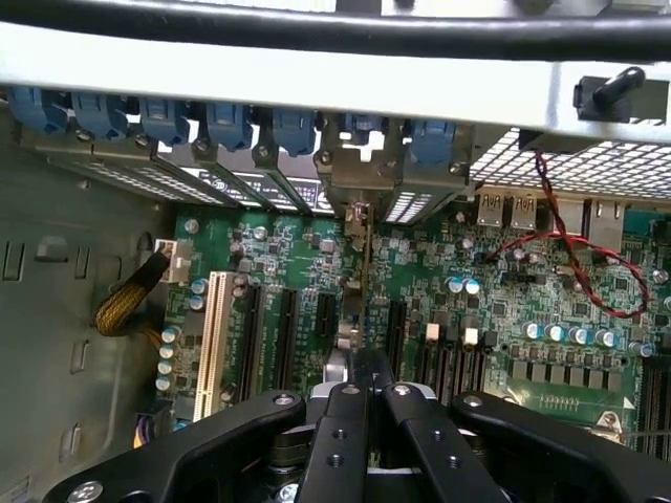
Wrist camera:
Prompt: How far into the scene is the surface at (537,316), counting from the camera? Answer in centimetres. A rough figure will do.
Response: 23

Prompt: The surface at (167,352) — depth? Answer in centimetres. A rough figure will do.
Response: 23

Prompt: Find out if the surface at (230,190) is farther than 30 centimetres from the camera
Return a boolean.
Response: False

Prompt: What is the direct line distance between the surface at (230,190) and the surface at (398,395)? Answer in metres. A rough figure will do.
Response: 0.12

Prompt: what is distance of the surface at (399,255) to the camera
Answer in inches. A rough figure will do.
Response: 9

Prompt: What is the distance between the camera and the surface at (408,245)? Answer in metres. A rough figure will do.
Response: 0.24

